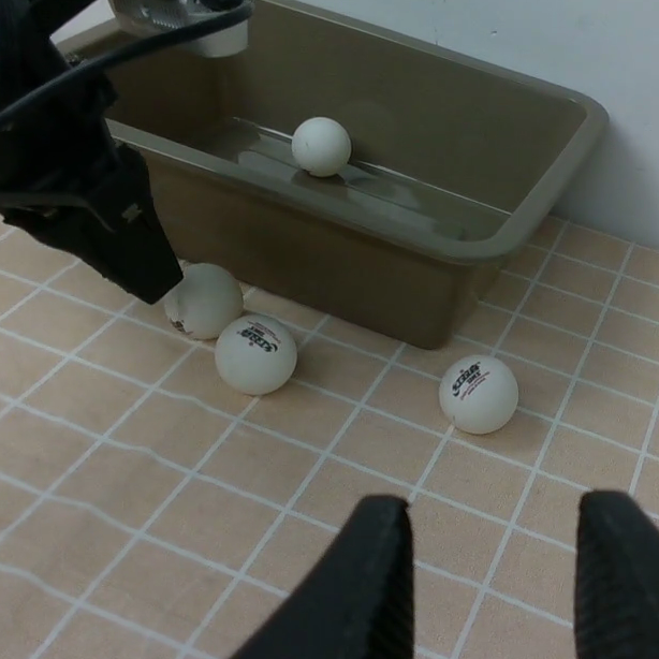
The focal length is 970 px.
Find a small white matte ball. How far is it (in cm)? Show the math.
Pixel: (204, 303)
Edges: (176, 328), (230, 274)
Size in the image = √((230 − 176)² + (328 − 274)²) = 76 px
Physical size ≈ 3.9 cm
Distance from the camera = focal length × physical size / size in the image = 970 × 3.9 / 76 = 49.8 cm
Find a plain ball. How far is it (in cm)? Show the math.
Pixel: (319, 136)
Edges: (292, 147), (351, 147)
Size in the image = 351 − 292 = 59 px
Physical size ≈ 3.9 cm
Distance from the camera = focal length × physical size / size in the image = 970 × 3.9 / 59 = 64.1 cm
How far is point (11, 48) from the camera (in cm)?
35.9
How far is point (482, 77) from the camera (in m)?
0.639
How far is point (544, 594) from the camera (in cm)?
42.7
